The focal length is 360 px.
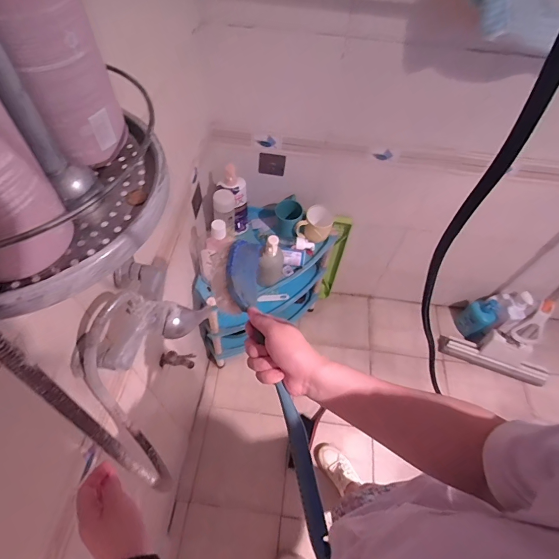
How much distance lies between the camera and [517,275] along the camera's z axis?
1.621 meters

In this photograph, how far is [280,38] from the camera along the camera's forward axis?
80.7 centimetres

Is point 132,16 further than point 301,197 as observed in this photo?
No

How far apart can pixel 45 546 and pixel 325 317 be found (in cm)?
124.6

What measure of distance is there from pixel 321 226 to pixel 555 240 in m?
0.901

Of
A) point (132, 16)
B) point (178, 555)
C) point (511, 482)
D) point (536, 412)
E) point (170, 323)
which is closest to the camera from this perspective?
point (511, 482)

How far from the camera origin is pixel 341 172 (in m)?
1.108

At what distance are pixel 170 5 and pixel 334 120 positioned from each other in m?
0.454

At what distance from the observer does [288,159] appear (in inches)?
41.33

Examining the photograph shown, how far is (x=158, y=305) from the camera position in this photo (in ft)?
1.790

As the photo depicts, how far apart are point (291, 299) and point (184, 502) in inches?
28.53

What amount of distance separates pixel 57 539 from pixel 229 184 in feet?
2.606

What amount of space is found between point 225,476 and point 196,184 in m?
0.934

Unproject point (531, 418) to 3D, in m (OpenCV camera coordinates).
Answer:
(0.887, 0.485, 1.334)

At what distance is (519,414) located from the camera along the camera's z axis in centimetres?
133.5

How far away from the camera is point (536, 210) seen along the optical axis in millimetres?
1219

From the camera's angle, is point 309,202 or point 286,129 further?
point 309,202

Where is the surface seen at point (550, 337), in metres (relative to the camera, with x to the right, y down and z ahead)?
(1.036, 0.219, 1.437)

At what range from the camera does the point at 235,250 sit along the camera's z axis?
48.4 centimetres

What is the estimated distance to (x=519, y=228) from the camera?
1357 mm

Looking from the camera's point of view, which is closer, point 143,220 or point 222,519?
point 143,220

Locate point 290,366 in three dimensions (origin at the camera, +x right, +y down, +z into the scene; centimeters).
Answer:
(1.2, 9.8, 42.1)

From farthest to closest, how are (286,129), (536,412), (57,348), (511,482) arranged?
1. (536,412)
2. (286,129)
3. (57,348)
4. (511,482)
